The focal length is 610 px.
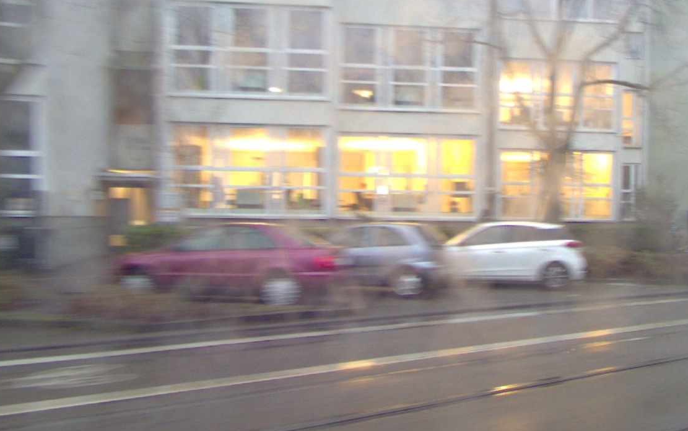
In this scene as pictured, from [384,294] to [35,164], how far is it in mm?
9805

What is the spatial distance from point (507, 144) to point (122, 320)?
2101 centimetres

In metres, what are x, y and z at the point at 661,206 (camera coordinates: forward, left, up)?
(25.54, -13.41, 0.34)

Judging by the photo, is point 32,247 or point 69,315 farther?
point 32,247

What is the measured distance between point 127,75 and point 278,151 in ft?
22.9

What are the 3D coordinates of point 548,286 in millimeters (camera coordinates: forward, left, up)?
(13057, -4400, -1471)

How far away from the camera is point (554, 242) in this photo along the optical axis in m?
13.3

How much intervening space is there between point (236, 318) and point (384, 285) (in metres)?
5.50

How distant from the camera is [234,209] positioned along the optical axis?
64.9 feet

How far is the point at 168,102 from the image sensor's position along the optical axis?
64.0 ft

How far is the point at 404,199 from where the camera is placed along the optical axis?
871 inches

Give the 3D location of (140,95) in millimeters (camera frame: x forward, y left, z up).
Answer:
(23401, 7778, 4398)

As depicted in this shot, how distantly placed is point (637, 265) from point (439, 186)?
451 inches

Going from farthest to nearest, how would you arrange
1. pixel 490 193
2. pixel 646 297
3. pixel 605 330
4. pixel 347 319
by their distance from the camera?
pixel 490 193 → pixel 646 297 → pixel 347 319 → pixel 605 330

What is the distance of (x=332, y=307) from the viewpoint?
9.22 meters

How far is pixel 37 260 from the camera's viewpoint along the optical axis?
1572cm

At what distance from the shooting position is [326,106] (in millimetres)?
19883

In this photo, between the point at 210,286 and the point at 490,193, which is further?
the point at 490,193

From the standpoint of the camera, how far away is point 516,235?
44.3ft

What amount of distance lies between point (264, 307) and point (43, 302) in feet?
11.4

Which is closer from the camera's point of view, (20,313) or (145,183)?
(20,313)

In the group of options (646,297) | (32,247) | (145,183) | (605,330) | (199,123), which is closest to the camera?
(605,330)

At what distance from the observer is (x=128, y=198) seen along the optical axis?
66.5 feet
